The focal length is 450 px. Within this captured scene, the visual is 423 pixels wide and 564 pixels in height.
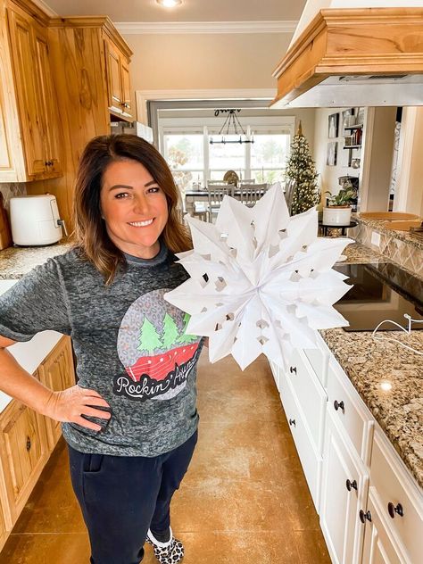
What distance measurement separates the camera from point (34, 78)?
103 inches

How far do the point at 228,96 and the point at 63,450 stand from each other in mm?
3149

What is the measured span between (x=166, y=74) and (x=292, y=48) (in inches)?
102

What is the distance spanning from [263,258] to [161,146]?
859cm

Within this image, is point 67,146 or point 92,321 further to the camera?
point 67,146

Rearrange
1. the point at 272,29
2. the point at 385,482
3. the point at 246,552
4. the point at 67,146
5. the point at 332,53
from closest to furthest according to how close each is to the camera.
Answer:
the point at 385,482, the point at 332,53, the point at 246,552, the point at 67,146, the point at 272,29

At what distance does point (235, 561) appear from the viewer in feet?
5.57

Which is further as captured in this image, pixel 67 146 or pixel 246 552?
pixel 67 146

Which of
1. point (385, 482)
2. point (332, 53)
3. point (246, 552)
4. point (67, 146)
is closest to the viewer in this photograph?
point (385, 482)

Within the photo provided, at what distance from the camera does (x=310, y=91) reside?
5.76 ft

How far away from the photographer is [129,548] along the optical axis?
4.13ft

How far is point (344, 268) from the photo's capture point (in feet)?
7.70

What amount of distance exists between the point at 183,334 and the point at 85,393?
289 mm

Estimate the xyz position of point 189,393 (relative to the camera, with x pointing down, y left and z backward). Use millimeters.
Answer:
(320, 62, -1274)

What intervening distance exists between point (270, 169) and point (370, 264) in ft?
24.1

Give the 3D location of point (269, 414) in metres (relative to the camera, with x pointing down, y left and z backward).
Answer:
(0.78, -0.34, -2.63)

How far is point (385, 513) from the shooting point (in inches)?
41.1

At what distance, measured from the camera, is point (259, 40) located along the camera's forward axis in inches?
150

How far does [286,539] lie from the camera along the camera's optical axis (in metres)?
1.79

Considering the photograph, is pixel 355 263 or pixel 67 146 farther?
pixel 67 146

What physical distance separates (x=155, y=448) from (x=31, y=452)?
0.99m

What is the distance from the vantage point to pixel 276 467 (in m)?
2.20

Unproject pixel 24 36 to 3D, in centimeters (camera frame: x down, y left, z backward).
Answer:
(-136, 103, -247)
